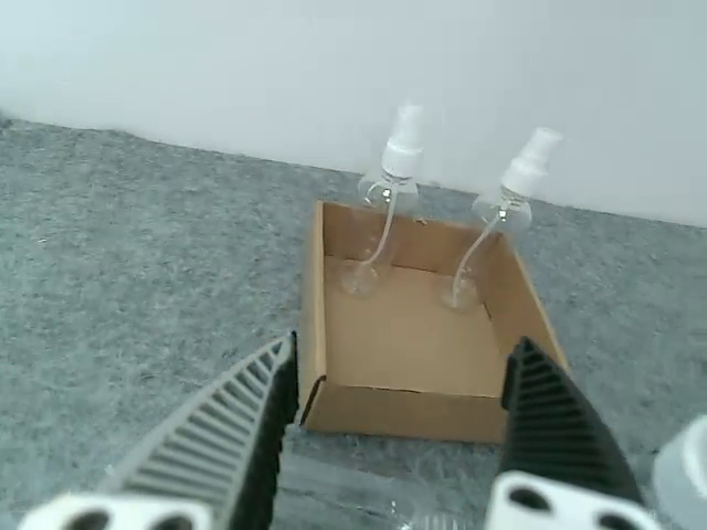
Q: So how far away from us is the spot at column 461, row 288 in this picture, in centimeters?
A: It's about 44.2 centimeters away.
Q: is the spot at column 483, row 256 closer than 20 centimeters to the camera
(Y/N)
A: N
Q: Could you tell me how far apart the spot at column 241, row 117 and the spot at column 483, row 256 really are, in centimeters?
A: Estimated: 29.8 centimeters.
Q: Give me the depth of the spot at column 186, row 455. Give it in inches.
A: About 3.3 inches.
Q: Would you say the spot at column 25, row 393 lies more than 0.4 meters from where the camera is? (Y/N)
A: N
